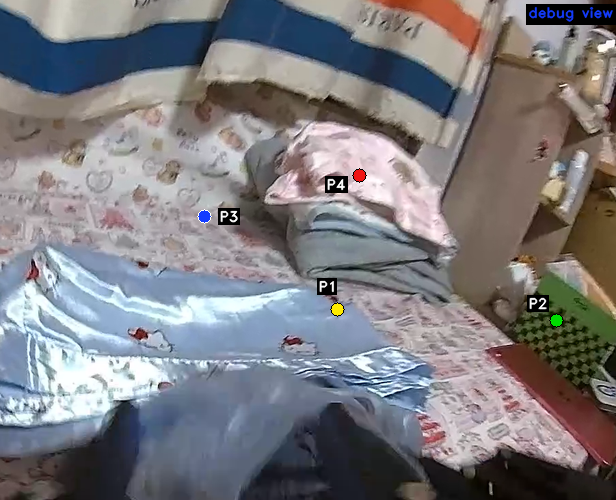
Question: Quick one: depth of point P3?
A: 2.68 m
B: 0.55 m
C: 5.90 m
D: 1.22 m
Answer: B

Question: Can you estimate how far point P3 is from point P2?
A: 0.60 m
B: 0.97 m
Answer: A

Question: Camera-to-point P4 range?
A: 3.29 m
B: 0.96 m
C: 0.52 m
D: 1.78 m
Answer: C

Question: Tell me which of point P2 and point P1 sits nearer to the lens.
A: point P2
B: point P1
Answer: B

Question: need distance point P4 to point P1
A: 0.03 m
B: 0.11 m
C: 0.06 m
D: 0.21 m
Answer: D

